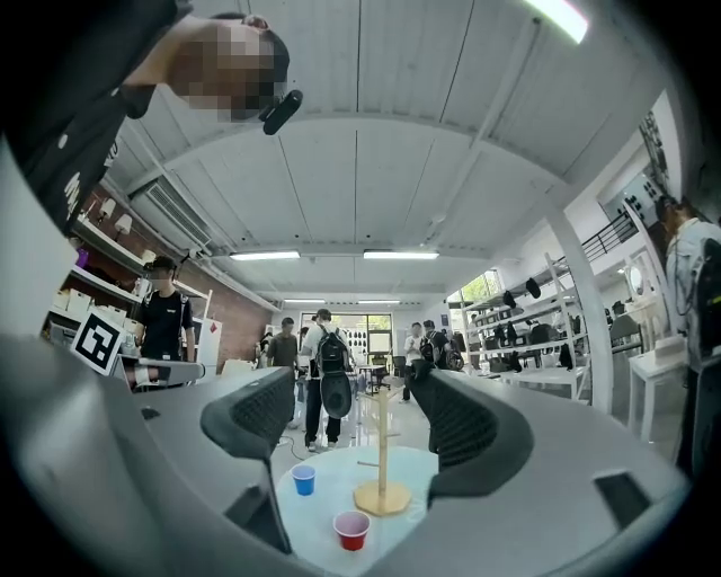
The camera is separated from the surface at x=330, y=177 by 1.76 metres.
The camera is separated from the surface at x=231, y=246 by 2.78 metres.
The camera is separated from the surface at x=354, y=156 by 1.52 metres.
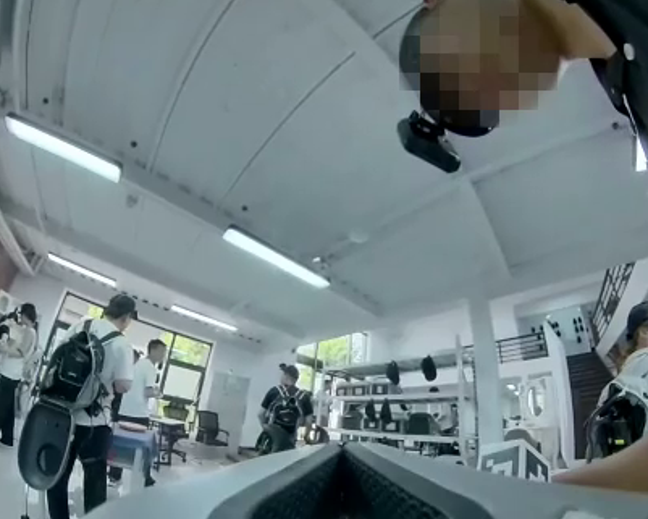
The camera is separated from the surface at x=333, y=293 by 3.23 metres.
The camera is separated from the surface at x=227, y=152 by 2.00 metres.
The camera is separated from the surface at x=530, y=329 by 6.38 metres.
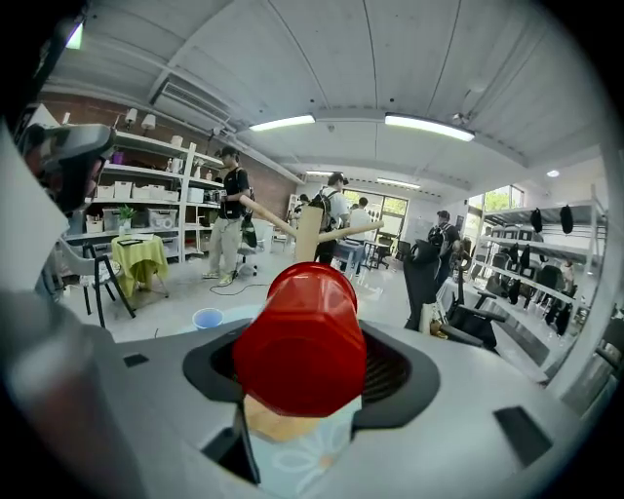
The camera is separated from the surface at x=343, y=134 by 2.63 metres.
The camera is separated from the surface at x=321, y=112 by 1.96 metres.
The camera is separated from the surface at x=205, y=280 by 1.90 metres.
